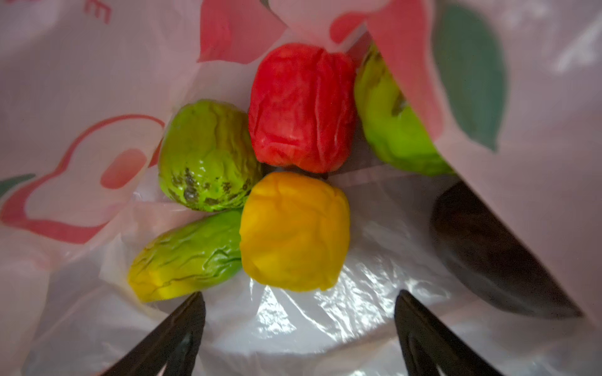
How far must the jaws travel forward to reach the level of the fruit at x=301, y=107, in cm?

About 4.7cm.

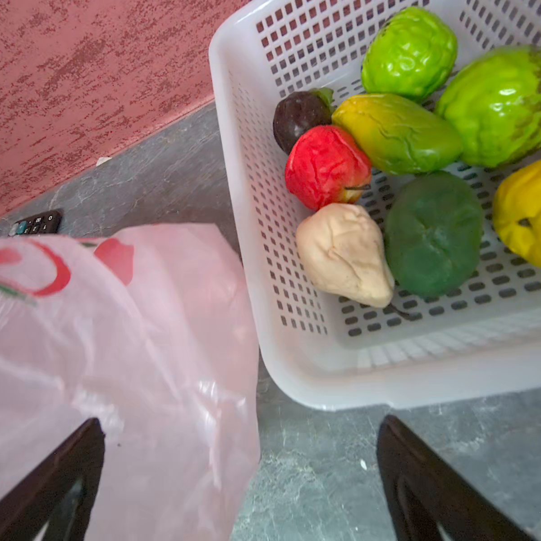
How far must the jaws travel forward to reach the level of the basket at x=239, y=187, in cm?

About 17.2cm.

